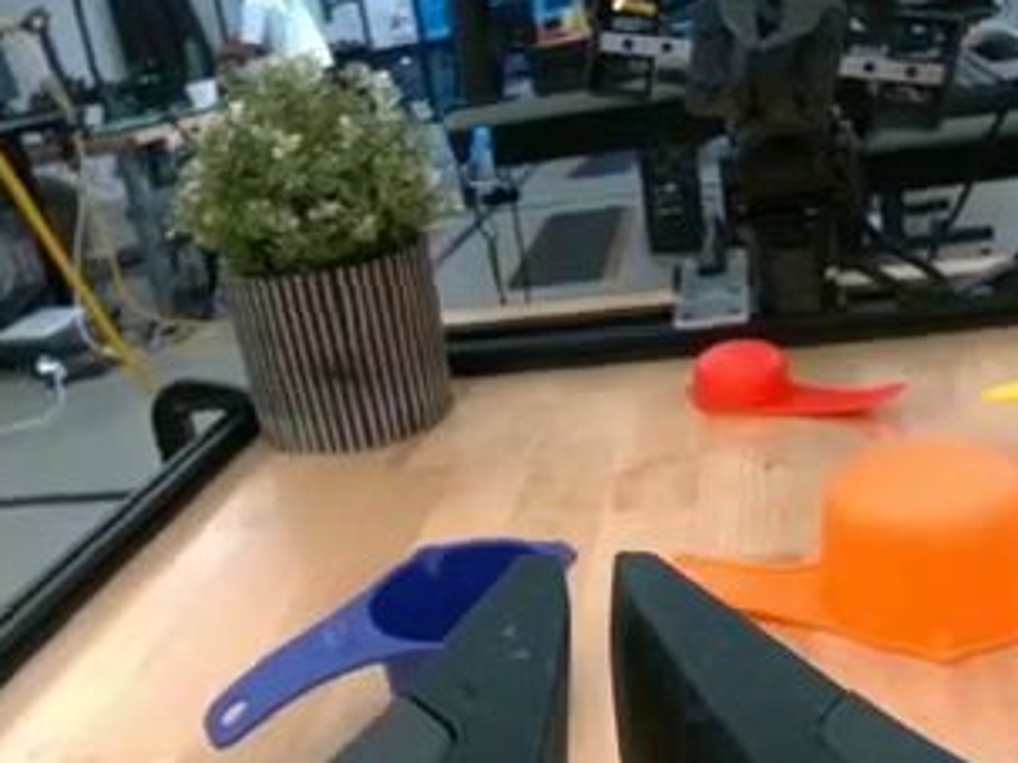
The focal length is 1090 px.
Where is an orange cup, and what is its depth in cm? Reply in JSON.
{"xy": [935, 586], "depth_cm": 38.7}
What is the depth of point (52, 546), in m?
2.749
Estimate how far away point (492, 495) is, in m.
0.587
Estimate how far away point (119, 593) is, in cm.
54.9
